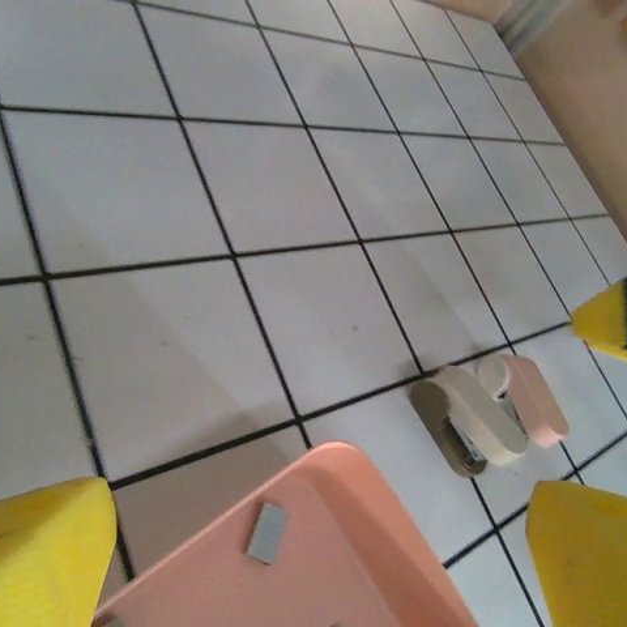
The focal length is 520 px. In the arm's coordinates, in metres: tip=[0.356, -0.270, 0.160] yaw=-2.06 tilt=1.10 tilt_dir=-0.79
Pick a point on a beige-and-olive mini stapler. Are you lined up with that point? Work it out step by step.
Beige-and-olive mini stapler: pixel (463, 418)
Spot straight below the gripper: (144, 568)
Offset right in the image ~ 0.166 m
Offset up in the image ~ 0.087 m
Image right, in the arm's axes = (cos(yaw), sin(yaw)) = (cos(-2.06), sin(-2.06)) = (-0.470, -0.883)
Image up, in the arm's axes = (-sin(yaw), cos(yaw)) = (0.883, -0.470)
Move = offset right * image right + offset up * image up = 0.166 * (-0.470, -0.883) + 0.087 * (0.883, -0.470) = (-0.001, -0.187) m
Goal = tip + move = (0.356, -0.270) + (-0.001, -0.187) = (0.355, -0.457) m
Distance to move = sqrt((-0.001)**2 + (-0.187)**2) = 0.187 m
Lined up (within 0.02 m)? 0.187 >= 0.02, so no
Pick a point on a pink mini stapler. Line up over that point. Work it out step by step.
Pink mini stapler: pixel (534, 399)
Spot straight below the gripper: (144, 568)
Offset right in the image ~ 0.226 m
Offset up in the image ~ 0.110 m
Image right, in the arm's axes = (cos(yaw), sin(yaw)) = (cos(-2.06), sin(-2.06)) = (-0.470, -0.883)
Image up, in the arm's axes = (-sin(yaw), cos(yaw)) = (0.883, -0.470)
Move = offset right * image right + offset up * image up = 0.226 * (-0.470, -0.883) + 0.110 * (0.883, -0.470) = (-0.009, -0.251) m
Goal = tip + move = (0.356, -0.270) + (-0.009, -0.251) = (0.347, -0.521) m
Distance to move = sqrt((-0.009)**2 + (-0.251)**2) = 0.251 m
Lined up before moving (within 0.02 m)? 0.251 >= 0.02, so no
